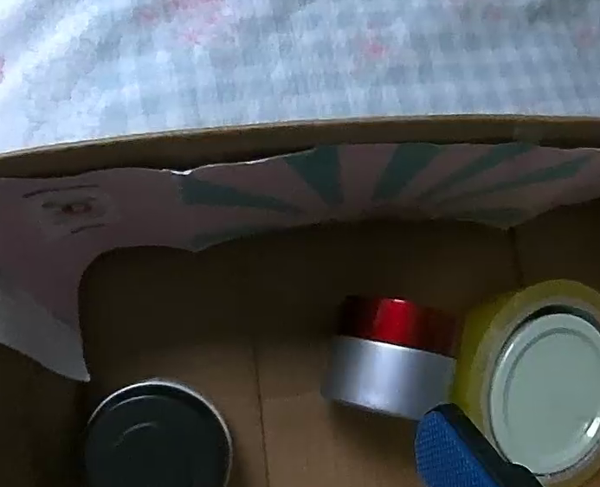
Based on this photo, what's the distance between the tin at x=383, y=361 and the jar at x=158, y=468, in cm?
around 8.3 cm
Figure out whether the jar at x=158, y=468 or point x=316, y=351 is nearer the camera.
the jar at x=158, y=468
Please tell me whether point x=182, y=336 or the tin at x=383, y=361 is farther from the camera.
point x=182, y=336
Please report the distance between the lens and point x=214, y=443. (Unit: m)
around 0.164 m
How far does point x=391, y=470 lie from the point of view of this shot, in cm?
around 20.1 cm
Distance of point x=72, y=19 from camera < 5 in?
no
